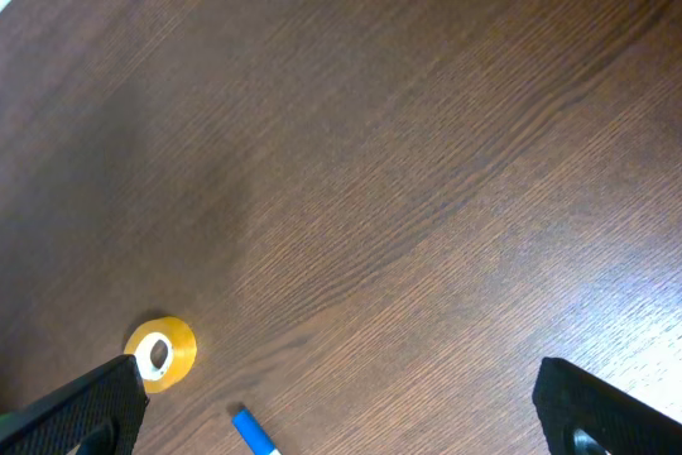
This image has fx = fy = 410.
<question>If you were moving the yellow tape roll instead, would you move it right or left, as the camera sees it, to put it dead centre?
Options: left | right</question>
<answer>right</answer>
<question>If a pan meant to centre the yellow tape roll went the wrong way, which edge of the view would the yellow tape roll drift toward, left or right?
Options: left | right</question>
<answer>left</answer>
